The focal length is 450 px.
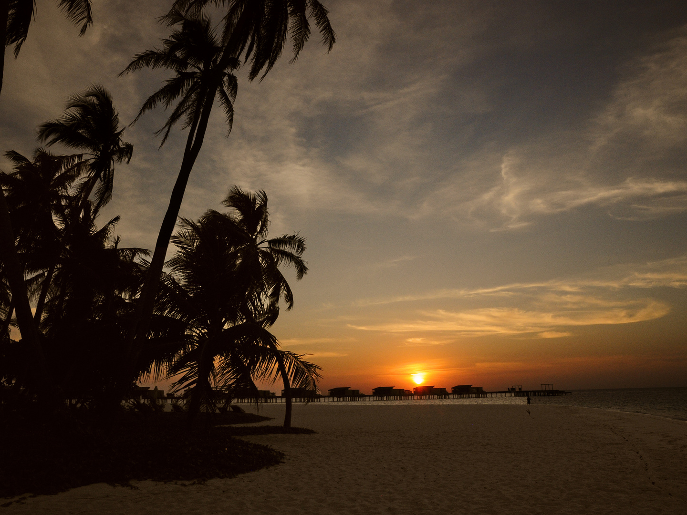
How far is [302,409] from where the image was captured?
43.4m

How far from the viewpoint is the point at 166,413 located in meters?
23.5

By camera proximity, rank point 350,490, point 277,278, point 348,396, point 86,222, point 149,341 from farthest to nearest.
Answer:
point 348,396
point 277,278
point 86,222
point 149,341
point 350,490

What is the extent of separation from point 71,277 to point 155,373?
5323mm

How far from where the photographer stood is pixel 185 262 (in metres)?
14.4

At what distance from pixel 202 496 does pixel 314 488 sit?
2.21m

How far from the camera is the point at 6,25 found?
10.6 metres

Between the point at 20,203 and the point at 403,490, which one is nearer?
the point at 403,490

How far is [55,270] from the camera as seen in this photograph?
17.2m

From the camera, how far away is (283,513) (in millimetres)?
7351

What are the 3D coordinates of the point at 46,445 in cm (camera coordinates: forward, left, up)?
(932, 626, -395)

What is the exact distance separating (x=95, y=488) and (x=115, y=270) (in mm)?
9997

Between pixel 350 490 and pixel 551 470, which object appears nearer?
pixel 350 490

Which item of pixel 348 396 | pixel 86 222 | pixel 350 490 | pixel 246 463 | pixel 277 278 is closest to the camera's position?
pixel 350 490

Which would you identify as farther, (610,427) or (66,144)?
(610,427)

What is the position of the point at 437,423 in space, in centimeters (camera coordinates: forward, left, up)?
(2413, -497, -879)

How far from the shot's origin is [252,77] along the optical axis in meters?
14.7

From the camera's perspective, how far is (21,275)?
10078 millimetres

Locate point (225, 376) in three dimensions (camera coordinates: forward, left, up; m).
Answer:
(13.71, 3.60, -3.64)

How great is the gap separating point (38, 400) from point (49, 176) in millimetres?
11192

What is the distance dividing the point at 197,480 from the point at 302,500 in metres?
2.41

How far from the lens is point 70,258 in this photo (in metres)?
15.9

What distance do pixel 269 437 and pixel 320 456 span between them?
3.98 metres
